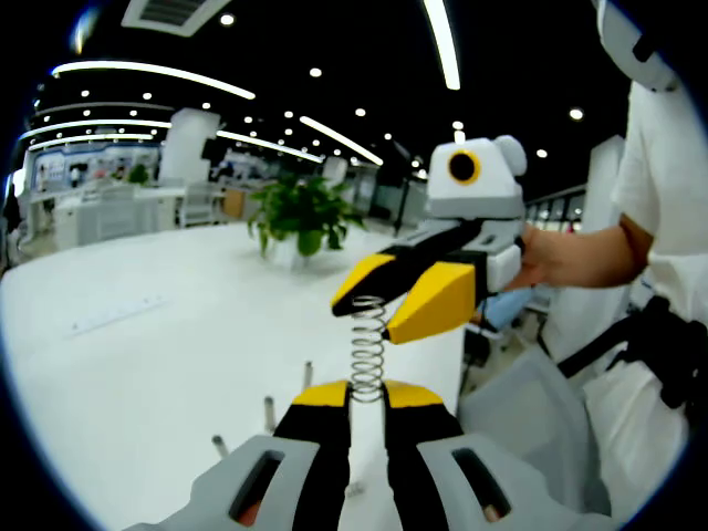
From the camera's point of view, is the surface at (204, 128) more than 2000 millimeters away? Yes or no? yes
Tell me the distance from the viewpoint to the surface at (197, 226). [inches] roughly 94.1 inches
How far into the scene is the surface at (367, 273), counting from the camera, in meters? roughly 0.119 meters
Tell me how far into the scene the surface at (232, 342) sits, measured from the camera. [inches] roughly 13.6 inches
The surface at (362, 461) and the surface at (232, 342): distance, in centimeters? roughly 27.8 centimeters
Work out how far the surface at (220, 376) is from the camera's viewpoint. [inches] roughly 10.5 inches
